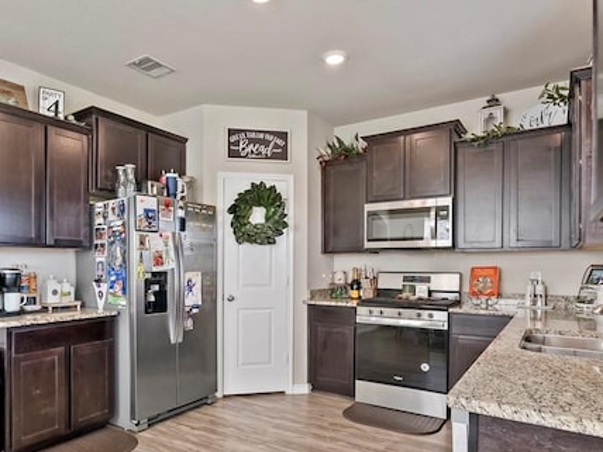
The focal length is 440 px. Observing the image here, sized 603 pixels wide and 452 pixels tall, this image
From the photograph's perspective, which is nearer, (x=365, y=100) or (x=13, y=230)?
(x=13, y=230)

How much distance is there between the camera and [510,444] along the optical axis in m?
1.21

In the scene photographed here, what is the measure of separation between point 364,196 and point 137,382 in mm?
2710

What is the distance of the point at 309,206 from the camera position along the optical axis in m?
4.56

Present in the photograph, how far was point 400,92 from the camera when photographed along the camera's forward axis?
416cm

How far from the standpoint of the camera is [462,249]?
4078 mm

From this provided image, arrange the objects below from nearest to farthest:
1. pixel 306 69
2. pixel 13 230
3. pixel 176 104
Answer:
pixel 13 230 → pixel 306 69 → pixel 176 104

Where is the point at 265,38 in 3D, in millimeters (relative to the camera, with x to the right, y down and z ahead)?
(-259, -1261, 3081)

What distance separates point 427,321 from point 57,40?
352 cm

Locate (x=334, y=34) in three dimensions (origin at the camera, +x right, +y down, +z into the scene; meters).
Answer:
(0.20, -1.26, 3.07)

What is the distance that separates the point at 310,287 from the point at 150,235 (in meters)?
1.80

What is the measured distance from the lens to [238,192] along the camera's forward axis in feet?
14.1

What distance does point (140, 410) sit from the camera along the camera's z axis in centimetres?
318

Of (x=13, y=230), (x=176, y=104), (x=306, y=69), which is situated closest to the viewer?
(x=13, y=230)

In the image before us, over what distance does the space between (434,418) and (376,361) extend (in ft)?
2.11

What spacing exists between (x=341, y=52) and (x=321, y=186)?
1671 mm

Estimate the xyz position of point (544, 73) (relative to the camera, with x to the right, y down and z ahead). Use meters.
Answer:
(1.91, -1.20, 3.87)

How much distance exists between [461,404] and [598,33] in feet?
3.96

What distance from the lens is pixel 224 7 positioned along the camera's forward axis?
2.69m

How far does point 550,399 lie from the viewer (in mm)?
1270

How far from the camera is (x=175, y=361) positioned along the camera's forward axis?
11.5 feet

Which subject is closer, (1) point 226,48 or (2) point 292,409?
(1) point 226,48

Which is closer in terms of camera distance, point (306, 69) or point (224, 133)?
point (306, 69)
